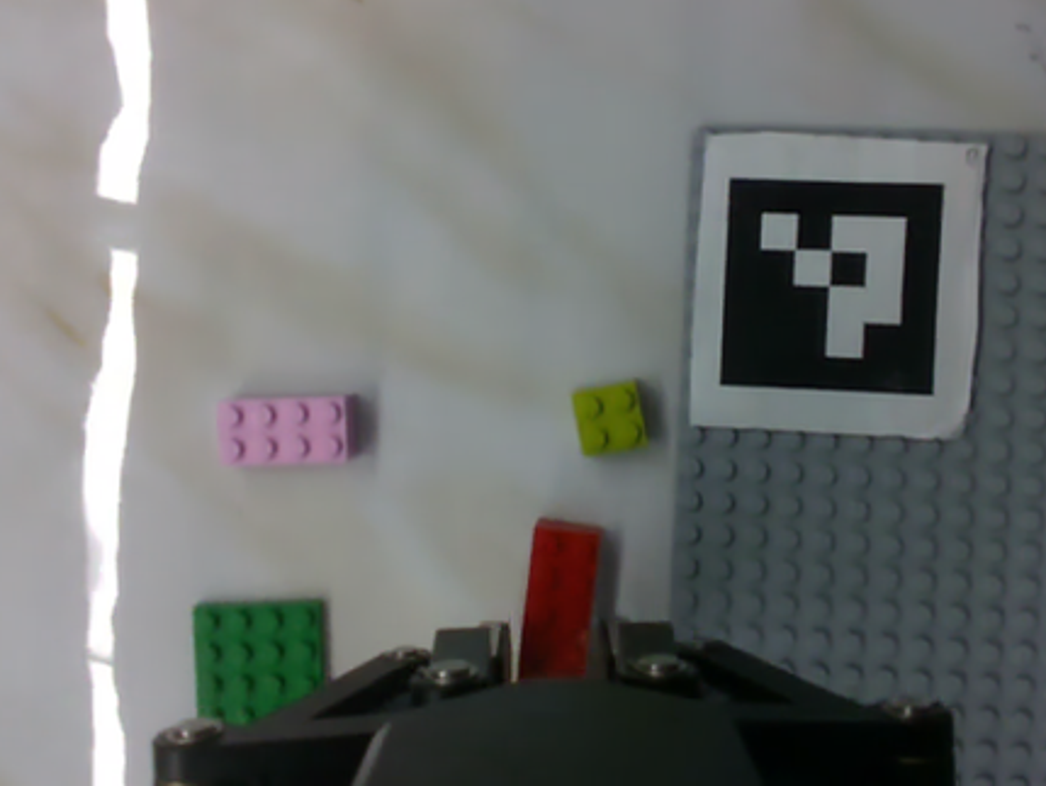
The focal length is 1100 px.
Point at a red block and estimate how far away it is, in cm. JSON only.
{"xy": [563, 563], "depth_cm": 26.5}
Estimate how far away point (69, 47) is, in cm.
28.0
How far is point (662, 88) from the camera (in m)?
0.27
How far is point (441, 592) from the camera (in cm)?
27.5
